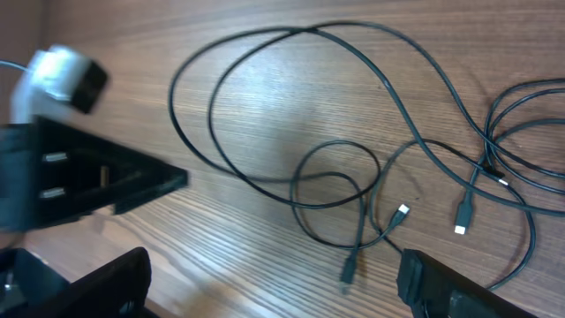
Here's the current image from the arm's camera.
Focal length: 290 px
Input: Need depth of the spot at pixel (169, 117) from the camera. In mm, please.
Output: 470 mm
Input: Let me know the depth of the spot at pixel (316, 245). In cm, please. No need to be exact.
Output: 35 cm
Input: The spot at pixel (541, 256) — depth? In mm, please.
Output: 249 mm
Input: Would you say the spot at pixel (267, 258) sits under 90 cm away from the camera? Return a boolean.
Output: true
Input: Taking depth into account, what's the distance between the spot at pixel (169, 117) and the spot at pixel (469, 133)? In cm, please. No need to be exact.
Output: 42 cm
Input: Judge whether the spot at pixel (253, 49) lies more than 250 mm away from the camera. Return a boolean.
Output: true
